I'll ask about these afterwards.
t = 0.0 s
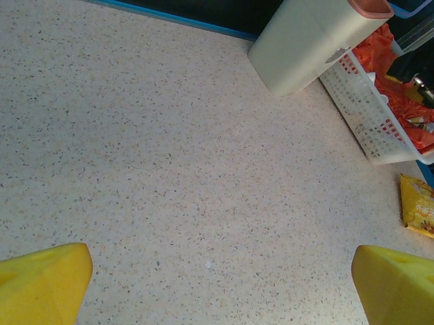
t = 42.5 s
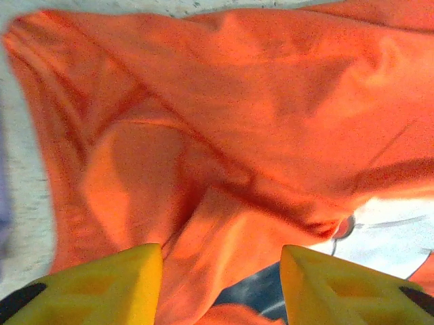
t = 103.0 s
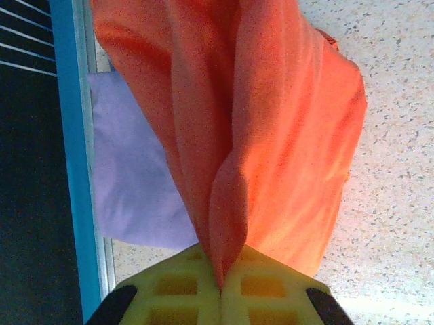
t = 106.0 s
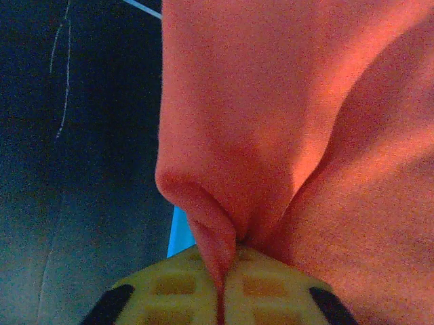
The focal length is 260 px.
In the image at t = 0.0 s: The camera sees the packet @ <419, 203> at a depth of 0.554 m.
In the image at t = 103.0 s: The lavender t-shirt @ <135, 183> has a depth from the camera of 0.270 m.
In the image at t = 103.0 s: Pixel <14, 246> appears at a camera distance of 0.280 m.
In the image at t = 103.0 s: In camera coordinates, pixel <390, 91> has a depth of 0.224 m.
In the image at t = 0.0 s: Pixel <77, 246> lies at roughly 0.087 m from the camera.
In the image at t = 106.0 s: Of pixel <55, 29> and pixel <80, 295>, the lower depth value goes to pixel <55, 29>.
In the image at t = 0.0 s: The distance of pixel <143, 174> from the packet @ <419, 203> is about 0.570 m.
